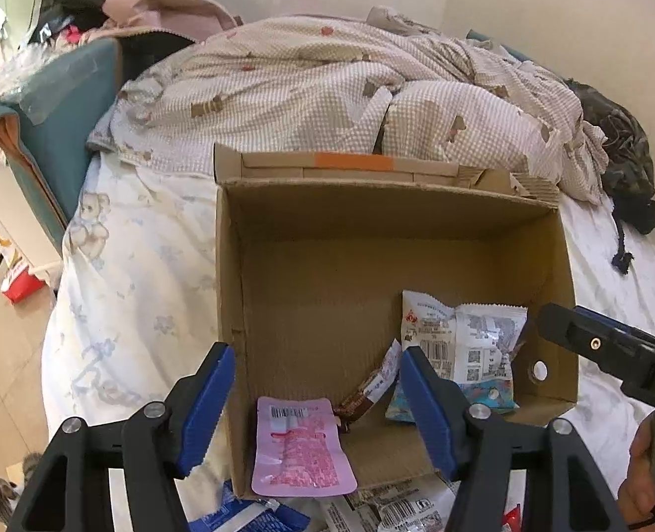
> Which of point (327,511) and point (297,90) is at the front, depth-wise?
point (327,511)
> camera-to-point (363,385) minus camera-to-point (137,471) (inches)? Leave out the unit.
7.5
> Compared with point (412,213), is point (238,121) closer to the camera?
No
> Checking: how far is point (512,204) from my camera right now (inches)? Leave out the unit.
8.3
> Based on this photo, what's the distance between point (512,204) and point (297,90) (inches)? Leave out the unit.
15.1
> I need the actual distance from point (363,385) to point (327,511), not the on-screen one. Report lengths in inches. Leave out the unit.
4.3
